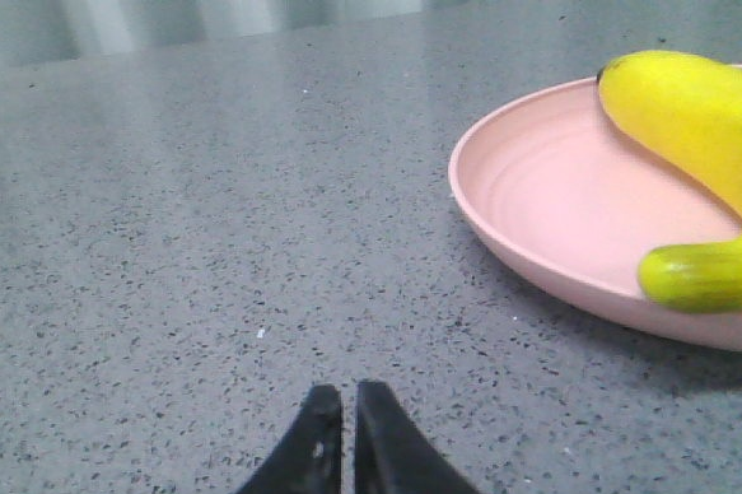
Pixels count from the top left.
**To aim at the banana seen at (689, 115), must I shift up or down in what my camera sees?**
Up

**Which way must you shift to be aligned with the banana seen at (689, 115): left or right?**
Right

**Compute the distance along the gripper's forward axis from the finger tips to the plate seen at (549, 205). No need to be exact.**
0.16 meters

**Operator question: how far should I jog the arm left/right and up/down to center on the plate seen at (549, 205)? No need to be exact.**
Right by 0.09 meters; up by 0.01 meters

